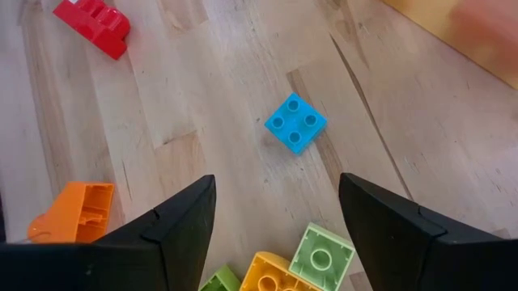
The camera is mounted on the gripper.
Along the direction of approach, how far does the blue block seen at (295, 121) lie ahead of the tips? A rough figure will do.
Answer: Around 8 cm forward.
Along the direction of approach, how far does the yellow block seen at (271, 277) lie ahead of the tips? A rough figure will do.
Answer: Around 3 cm forward.
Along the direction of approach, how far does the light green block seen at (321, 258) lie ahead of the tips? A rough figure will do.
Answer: Around 4 cm forward.
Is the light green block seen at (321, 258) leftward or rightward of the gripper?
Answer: Right.
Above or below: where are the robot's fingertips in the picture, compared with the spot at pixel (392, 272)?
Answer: The robot's fingertips appear above the spot at pixel (392, 272) in the picture.
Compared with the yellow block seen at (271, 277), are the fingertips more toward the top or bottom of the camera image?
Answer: The fingertips are closer to the top edge than the yellow block seen at (271, 277).
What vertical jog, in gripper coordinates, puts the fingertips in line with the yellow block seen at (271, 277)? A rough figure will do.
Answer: The gripper should go 9 cm down.
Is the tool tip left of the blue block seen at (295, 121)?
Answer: yes
